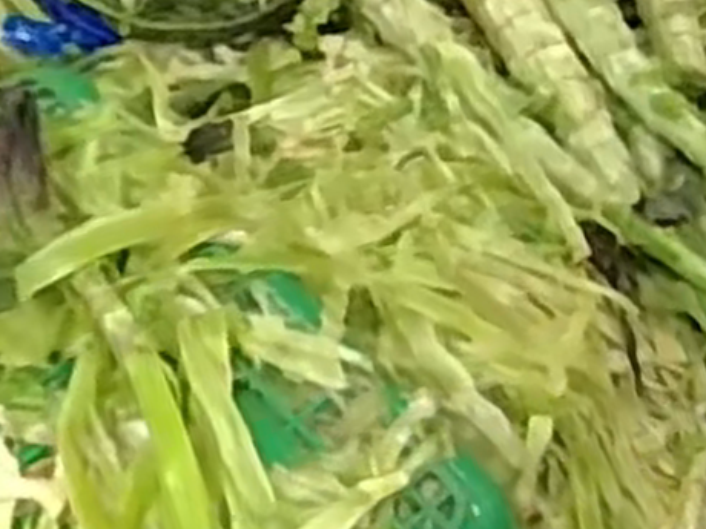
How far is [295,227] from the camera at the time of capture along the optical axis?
0.76 metres

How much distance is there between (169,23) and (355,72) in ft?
0.58

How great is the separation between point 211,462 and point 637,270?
0.42 meters

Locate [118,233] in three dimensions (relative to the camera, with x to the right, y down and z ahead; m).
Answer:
(-0.109, -0.014, 0.610)

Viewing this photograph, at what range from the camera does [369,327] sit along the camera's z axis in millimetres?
709

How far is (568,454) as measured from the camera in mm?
680

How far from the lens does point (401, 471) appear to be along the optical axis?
538mm

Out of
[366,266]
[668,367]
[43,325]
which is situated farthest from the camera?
[668,367]

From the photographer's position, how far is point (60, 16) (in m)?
1.09

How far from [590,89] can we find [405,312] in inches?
13.39

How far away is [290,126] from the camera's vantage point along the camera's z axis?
93.9 cm

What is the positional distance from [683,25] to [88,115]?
584 mm

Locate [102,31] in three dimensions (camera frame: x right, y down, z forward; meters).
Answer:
(-0.204, -0.194, 1.079)

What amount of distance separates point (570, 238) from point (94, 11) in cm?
47.9

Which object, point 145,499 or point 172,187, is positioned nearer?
point 145,499

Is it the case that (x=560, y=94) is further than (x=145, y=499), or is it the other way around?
(x=560, y=94)

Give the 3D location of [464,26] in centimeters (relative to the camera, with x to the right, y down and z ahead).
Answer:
(9.4, -19.9, 102.2)

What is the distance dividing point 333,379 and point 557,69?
0.48 meters

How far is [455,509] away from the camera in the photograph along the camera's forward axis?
20.79 inches

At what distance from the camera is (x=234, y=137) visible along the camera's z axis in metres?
0.94

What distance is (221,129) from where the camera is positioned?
3.161ft

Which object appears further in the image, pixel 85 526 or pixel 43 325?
pixel 43 325

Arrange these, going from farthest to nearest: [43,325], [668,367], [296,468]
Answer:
[668,367] → [43,325] → [296,468]
